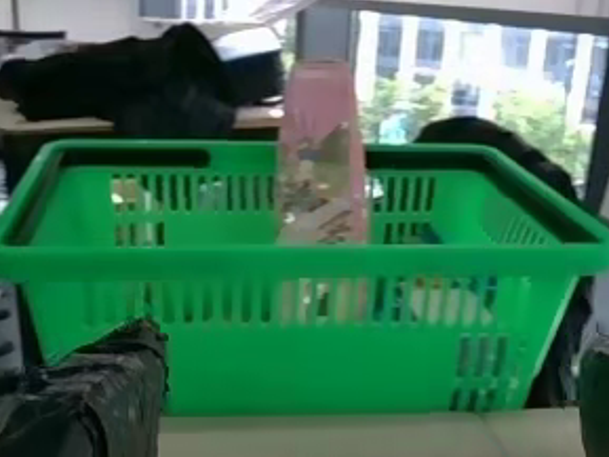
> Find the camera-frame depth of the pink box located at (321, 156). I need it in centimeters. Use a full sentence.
Relative to the camera, the pink box located at (321, 156) sits at a depth of 63.0 cm.
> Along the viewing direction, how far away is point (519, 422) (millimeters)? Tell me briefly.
Point (519, 422) sits 541 mm from the camera.
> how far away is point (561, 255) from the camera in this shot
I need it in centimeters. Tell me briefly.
The distance between the lens and point (561, 255) is 53.4 cm.
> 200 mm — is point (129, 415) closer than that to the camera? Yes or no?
yes
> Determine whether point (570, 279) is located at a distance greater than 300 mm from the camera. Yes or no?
yes
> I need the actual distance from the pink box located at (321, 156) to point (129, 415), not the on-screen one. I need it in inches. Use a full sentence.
The pink box located at (321, 156) and point (129, 415) are 21.8 in apart.
